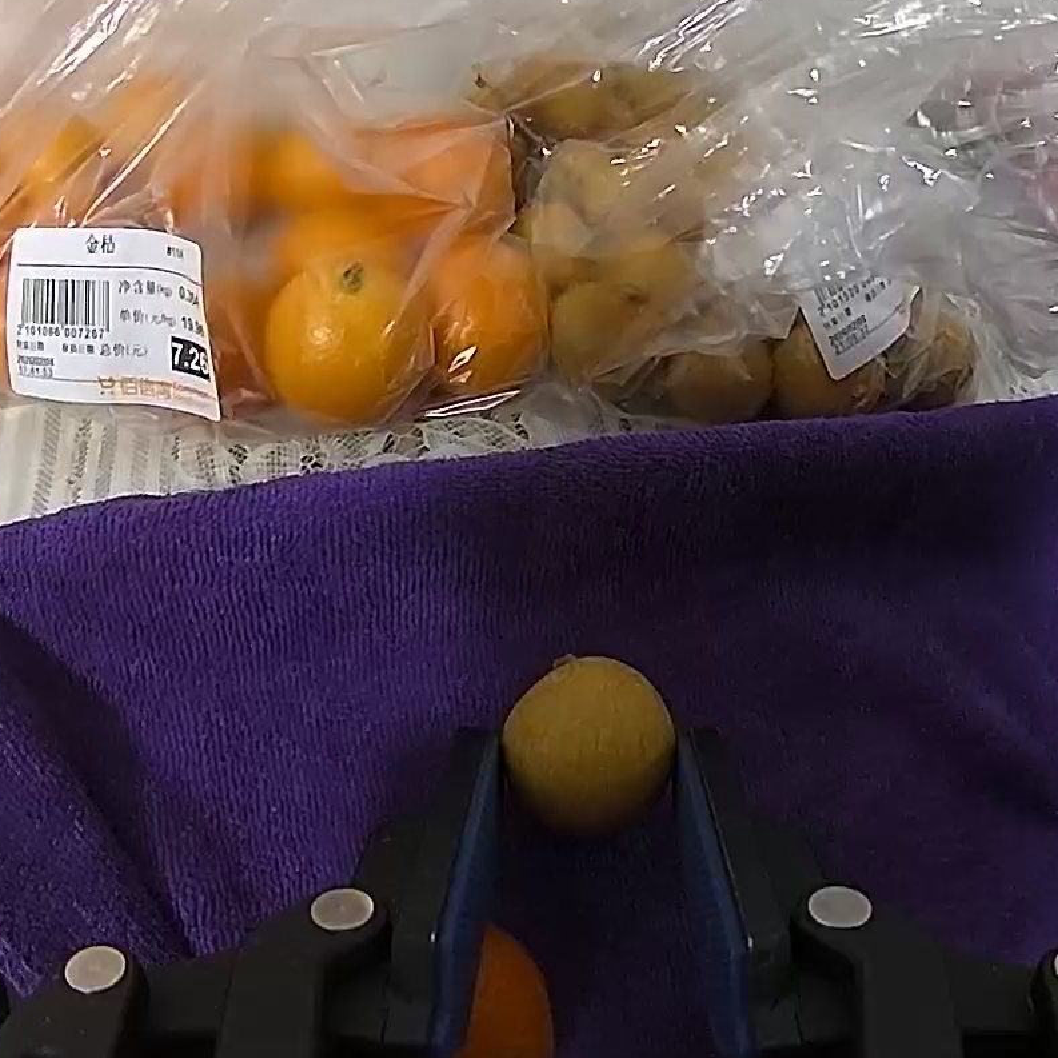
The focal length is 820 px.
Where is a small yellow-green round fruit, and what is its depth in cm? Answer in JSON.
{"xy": [587, 741], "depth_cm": 10.9}
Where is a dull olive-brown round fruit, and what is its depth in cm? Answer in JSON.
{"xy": [706, 386], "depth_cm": 16.3}
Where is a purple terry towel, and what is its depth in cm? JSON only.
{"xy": [958, 639], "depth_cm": 15.6}
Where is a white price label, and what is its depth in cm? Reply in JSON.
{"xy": [106, 307], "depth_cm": 13.5}
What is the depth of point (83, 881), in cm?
9.8
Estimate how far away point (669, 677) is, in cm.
14.4
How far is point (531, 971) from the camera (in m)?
0.10
